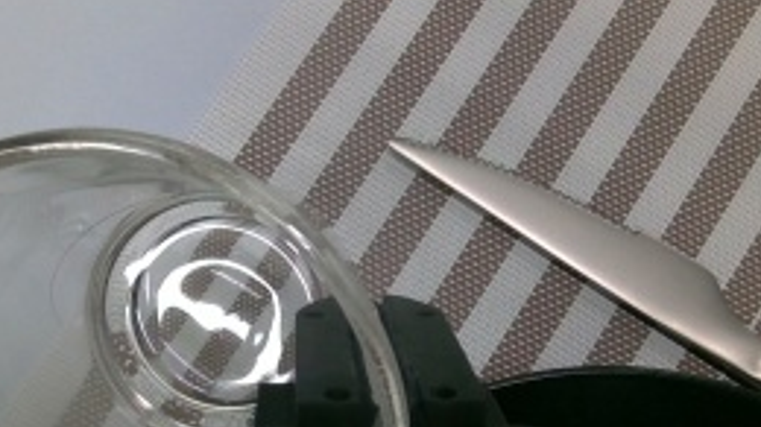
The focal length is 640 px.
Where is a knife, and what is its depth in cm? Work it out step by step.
Pixel: (624, 273)
Endpoints: (656, 325), (696, 263)
Size in pixels = √((696 − 656)² + (325 − 263)²) = 74 px
Actual size ≈ 2.1 cm
Distance from the camera = focal length × actual size / size in pixels = 640 × 2.1 / 74 = 18.2 cm
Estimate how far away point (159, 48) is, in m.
0.18
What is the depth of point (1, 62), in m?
0.18
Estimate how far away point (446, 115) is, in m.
0.18
